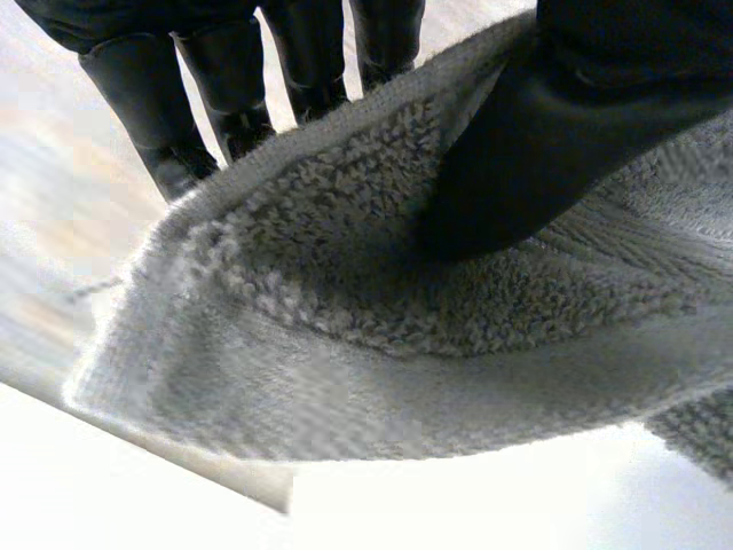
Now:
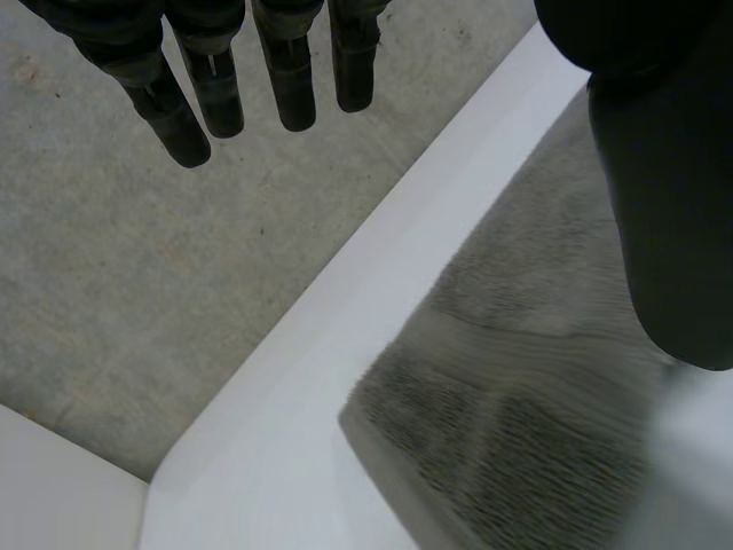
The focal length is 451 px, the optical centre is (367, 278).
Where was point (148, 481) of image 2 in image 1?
[283, 512]
